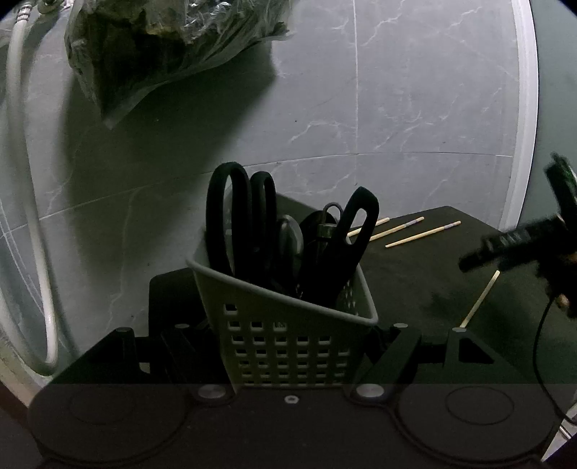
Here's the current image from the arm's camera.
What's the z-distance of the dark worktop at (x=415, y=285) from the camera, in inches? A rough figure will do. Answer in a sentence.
Relative to the camera, the dark worktop at (x=415, y=285) sits at a depth of 14 inches.

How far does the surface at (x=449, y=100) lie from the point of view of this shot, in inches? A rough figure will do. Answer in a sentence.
From where the picture was taken, the surface at (x=449, y=100) is about 19 inches away.

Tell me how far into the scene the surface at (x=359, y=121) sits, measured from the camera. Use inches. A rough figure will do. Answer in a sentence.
From where the picture was taken, the surface at (x=359, y=121) is about 16 inches away.

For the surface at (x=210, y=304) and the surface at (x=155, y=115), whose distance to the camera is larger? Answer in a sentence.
Given the surface at (x=210, y=304) and the surface at (x=155, y=115), the farther one from the lens is the surface at (x=155, y=115).

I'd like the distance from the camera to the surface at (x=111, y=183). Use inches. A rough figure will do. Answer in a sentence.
The surface at (x=111, y=183) has a depth from the camera of 12 inches.

